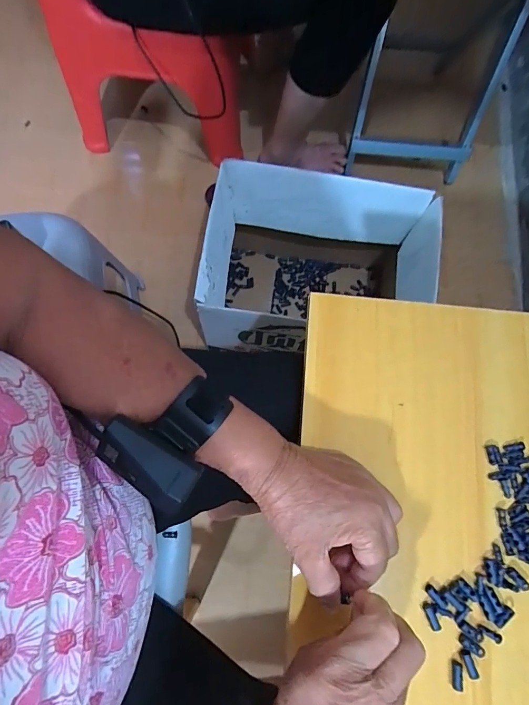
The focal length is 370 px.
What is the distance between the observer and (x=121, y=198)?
105.8 cm

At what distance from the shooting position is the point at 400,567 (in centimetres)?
31.2

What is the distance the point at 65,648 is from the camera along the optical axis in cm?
18.5

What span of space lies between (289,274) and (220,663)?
2.559 feet

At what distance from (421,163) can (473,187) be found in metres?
0.160

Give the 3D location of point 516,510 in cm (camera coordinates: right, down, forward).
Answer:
(21.7, 13.8, 32.7)

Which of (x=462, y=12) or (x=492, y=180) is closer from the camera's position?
(x=462, y=12)

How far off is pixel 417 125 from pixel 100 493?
4.034 feet

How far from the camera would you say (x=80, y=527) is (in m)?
0.208

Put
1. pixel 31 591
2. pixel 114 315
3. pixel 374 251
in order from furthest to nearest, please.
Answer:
pixel 374 251 > pixel 114 315 > pixel 31 591

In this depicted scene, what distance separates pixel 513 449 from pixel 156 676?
0.403 metres

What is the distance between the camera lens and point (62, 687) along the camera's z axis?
0.179m

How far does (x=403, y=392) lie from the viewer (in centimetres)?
35.7

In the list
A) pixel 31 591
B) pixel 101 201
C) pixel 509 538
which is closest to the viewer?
pixel 31 591

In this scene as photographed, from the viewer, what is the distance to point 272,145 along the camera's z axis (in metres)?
0.950

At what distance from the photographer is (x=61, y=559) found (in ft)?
0.647

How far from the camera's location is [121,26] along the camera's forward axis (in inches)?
27.64

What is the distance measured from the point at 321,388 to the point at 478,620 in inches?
8.91

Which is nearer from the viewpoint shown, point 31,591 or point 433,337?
point 31,591

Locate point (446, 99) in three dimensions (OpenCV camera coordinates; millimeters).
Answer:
(478, -663, 1073)

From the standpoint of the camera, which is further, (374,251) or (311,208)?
(374,251)

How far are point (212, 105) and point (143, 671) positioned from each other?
1.048 m

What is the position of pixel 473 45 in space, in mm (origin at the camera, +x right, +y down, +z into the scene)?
(519, -762, 1029)
